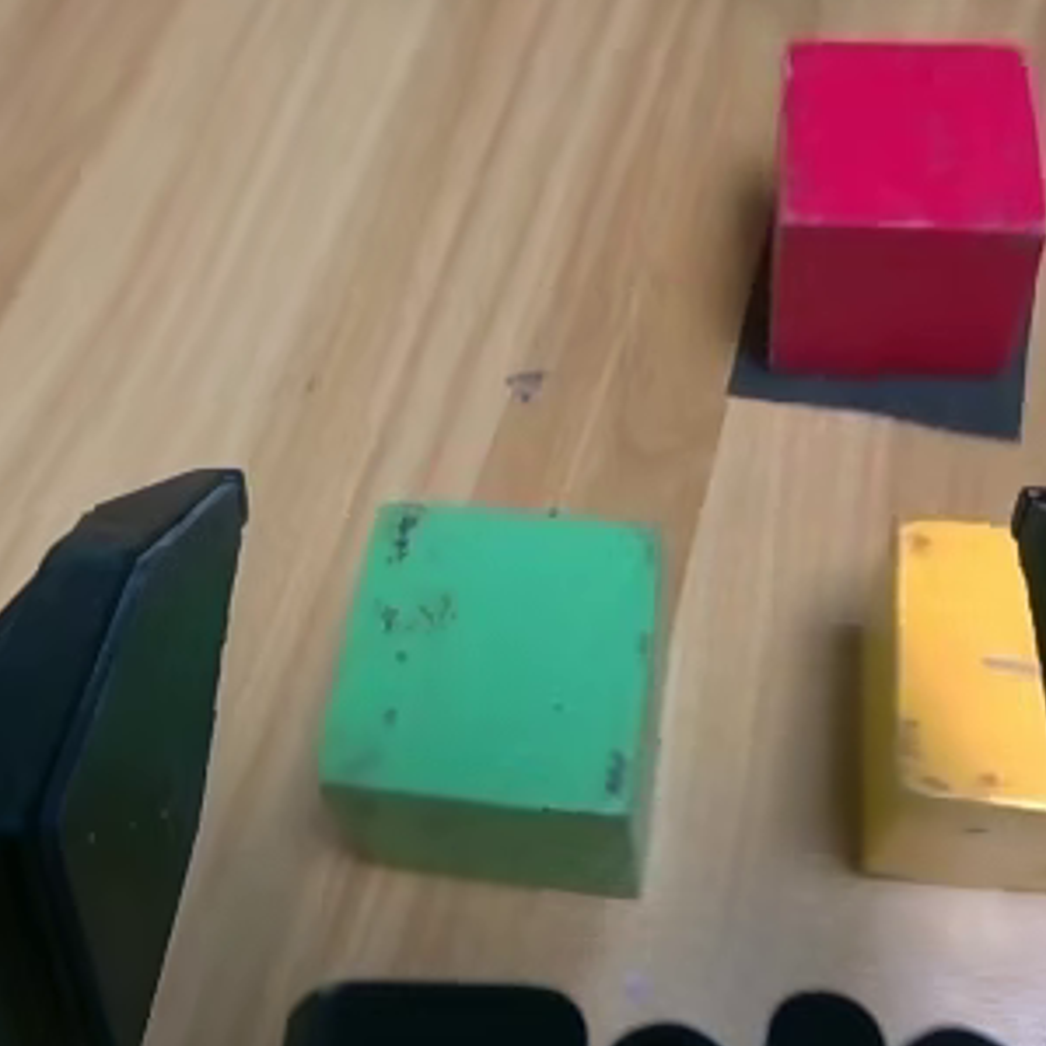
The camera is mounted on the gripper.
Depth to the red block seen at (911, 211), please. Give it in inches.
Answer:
8.1 in.
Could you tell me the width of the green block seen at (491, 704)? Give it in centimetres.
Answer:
3.9 cm.
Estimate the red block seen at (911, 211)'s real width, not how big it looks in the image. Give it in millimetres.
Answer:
39 mm.
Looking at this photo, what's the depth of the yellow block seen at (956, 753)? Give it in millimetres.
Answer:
163 mm.
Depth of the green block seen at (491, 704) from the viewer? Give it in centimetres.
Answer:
16.9 cm.
